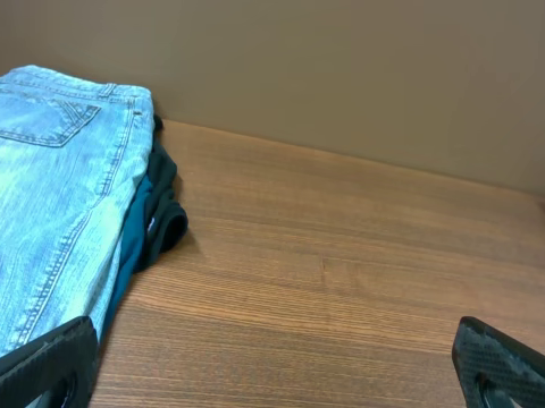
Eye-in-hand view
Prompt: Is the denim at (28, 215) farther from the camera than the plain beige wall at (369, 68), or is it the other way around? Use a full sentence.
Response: For the denim at (28, 215) versus the plain beige wall at (369, 68), the deeper object is the plain beige wall.

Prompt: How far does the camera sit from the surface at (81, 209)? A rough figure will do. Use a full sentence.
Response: The surface at (81, 209) is at a depth of 34 cm.

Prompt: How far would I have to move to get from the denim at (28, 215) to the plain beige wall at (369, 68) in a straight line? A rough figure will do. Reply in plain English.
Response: Straight-line distance, the denim at (28, 215) to the plain beige wall at (369, 68): 47 cm.

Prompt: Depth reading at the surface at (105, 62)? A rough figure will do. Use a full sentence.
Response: The z-distance from the camera to the surface at (105, 62) is 55 cm.

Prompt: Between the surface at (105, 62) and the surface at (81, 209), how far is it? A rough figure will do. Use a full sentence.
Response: The surface at (81, 209) and the surface at (105, 62) are 31 cm apart.

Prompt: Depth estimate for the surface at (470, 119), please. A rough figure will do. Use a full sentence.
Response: The camera is separated from the surface at (470, 119) by 59 cm.

